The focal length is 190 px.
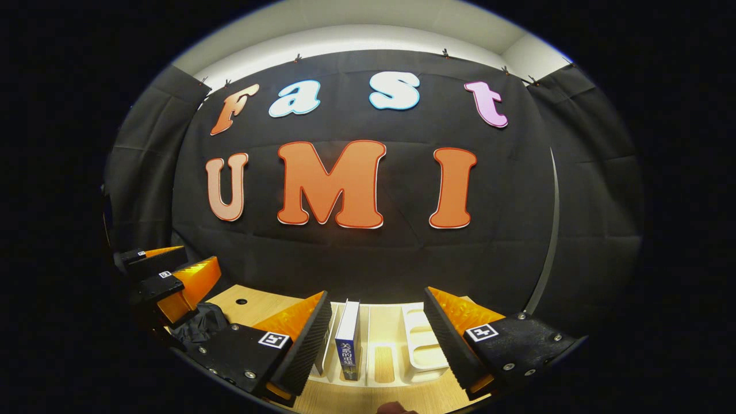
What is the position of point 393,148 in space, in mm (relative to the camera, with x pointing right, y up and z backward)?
(68, 202, -485)

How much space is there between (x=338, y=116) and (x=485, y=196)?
0.527 metres

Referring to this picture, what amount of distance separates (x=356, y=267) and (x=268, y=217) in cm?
31.2

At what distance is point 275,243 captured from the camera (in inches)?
19.71

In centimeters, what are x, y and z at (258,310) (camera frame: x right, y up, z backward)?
(-32.7, -33.0, -40.3)

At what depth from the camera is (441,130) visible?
18.10 inches

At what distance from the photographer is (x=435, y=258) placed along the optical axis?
0.535 metres

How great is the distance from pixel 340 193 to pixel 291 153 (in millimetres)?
195

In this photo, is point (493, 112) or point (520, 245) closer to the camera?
point (493, 112)

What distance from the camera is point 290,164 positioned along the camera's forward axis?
18.49 inches

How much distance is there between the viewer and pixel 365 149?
47.7 centimetres

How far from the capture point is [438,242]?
0.534 meters

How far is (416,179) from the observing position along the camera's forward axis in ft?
1.675

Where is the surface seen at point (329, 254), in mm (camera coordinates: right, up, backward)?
(-113, -137, -510)

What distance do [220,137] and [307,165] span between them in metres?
0.417

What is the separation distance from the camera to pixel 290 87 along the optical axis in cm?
44.3

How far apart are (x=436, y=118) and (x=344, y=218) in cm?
42.0

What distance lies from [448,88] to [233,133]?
73.7 centimetres

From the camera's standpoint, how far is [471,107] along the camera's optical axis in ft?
1.400

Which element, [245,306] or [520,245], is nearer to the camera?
[245,306]
